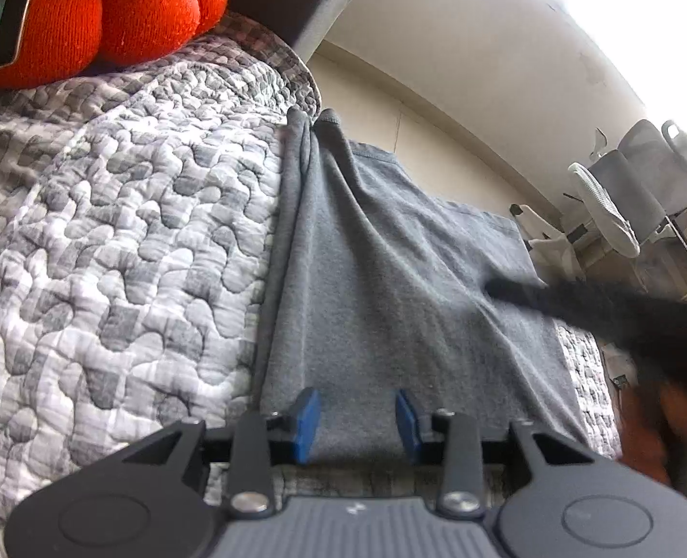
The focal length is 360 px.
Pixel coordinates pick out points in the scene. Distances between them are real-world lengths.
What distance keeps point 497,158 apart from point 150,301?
2199 millimetres

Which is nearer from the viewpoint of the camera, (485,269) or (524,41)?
(485,269)

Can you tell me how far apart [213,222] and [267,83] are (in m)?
0.30

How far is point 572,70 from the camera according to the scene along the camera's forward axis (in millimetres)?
1460

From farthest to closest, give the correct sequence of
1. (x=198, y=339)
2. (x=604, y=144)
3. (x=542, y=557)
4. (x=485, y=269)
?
(x=604, y=144) > (x=485, y=269) > (x=198, y=339) > (x=542, y=557)

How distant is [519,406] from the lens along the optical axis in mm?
182

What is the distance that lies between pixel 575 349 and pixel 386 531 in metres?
0.41

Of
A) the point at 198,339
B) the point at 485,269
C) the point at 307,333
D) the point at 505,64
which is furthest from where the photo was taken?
the point at 505,64

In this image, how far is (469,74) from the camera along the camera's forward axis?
1651mm

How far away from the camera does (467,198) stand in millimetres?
1516

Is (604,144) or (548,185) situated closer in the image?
(604,144)

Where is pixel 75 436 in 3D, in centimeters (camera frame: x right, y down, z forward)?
(-10.5, 5.7, 10.1)

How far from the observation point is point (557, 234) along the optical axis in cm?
159.3

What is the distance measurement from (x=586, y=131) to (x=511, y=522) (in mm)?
2359

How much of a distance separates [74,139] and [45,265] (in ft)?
0.31

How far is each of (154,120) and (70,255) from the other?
5.54 inches

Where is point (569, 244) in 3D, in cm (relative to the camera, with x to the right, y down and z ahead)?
(110.2, -19.2, 152.0)

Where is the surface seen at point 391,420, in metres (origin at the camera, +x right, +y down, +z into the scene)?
(0.023, 0.068, 0.164)

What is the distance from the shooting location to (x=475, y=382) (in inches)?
7.36

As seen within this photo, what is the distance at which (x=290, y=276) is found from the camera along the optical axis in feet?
0.62

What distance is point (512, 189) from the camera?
1.98m

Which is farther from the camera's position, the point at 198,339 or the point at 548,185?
the point at 548,185

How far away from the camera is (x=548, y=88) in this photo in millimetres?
1578
